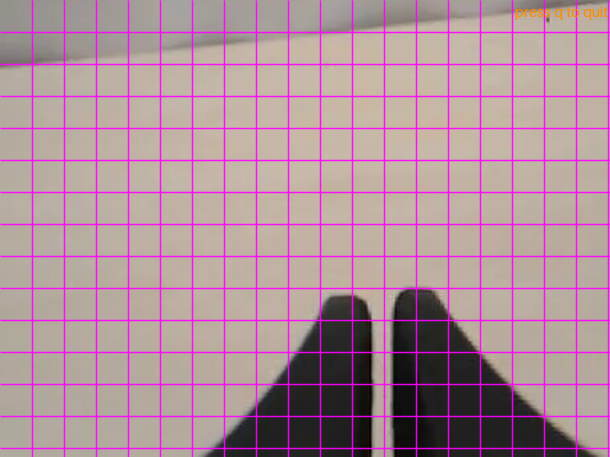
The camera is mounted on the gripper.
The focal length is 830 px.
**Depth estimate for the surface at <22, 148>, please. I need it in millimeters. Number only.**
593

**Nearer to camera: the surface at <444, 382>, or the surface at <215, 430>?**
surface at <444, 382>

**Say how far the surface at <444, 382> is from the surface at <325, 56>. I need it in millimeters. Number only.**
593

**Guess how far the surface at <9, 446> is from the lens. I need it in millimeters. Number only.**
372

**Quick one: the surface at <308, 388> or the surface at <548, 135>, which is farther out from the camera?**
surface at <548, 135>

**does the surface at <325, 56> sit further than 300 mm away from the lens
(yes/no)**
Yes.

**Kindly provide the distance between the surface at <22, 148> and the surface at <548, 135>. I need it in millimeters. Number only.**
361

